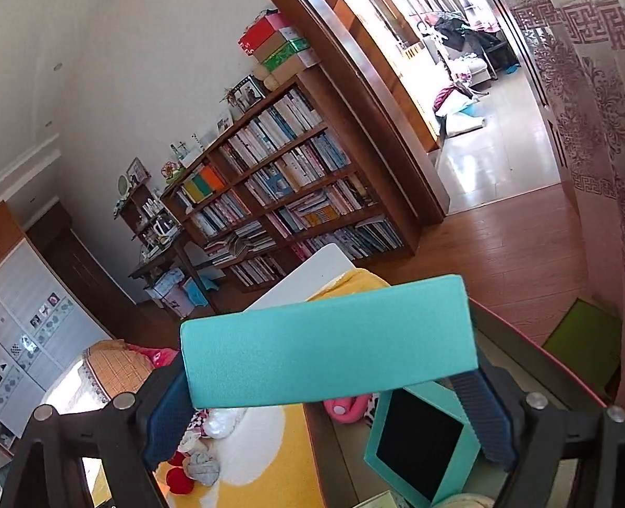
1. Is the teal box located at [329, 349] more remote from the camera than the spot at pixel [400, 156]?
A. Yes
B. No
B
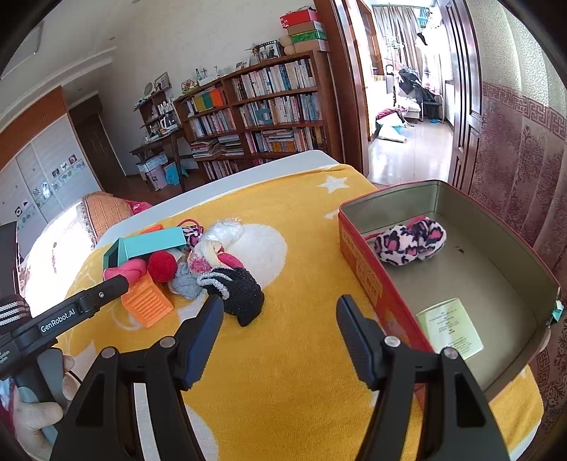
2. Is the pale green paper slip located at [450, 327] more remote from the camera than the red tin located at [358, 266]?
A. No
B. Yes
A
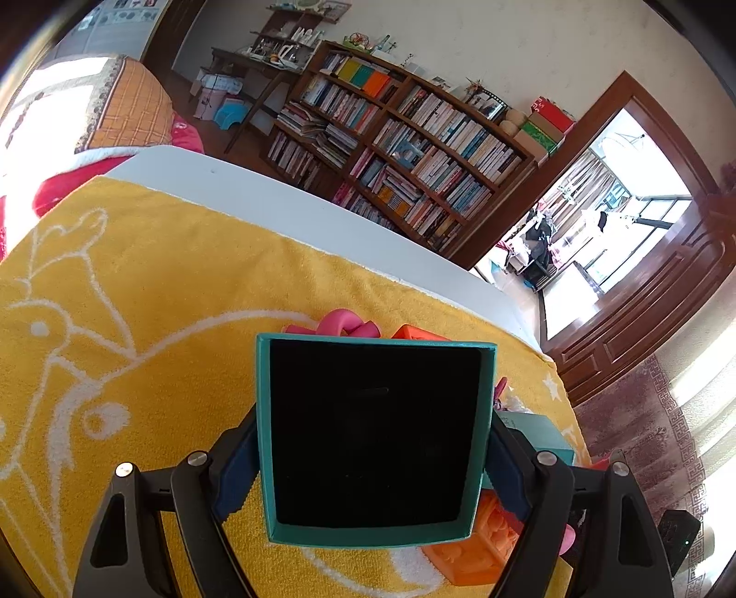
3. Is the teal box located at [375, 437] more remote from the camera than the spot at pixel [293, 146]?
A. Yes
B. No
B
